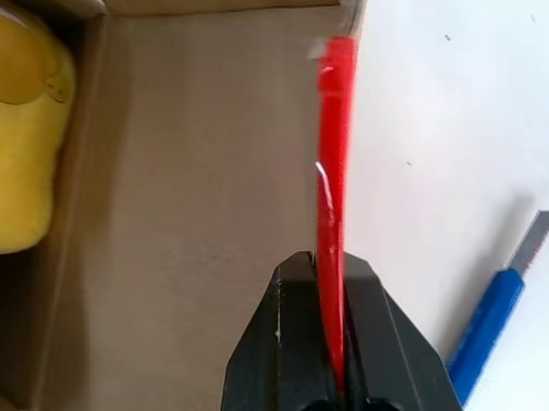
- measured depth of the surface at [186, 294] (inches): 6.2
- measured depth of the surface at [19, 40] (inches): 6.5
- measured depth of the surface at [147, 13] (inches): 7.2
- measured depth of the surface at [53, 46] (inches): 7.0
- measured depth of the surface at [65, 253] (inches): 6.9
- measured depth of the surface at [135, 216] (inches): 6.6
